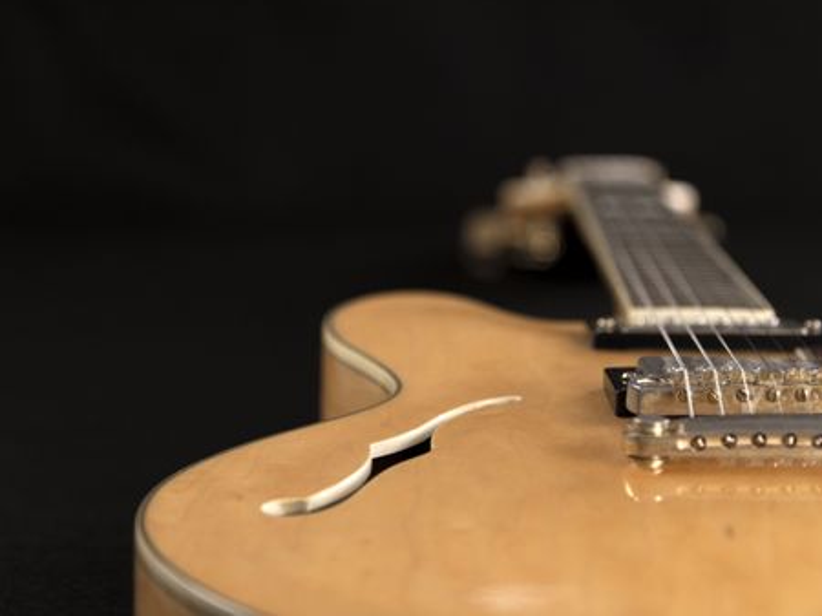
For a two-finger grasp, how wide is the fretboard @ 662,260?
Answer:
My estimate is 50mm.
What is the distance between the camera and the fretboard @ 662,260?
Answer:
954mm.
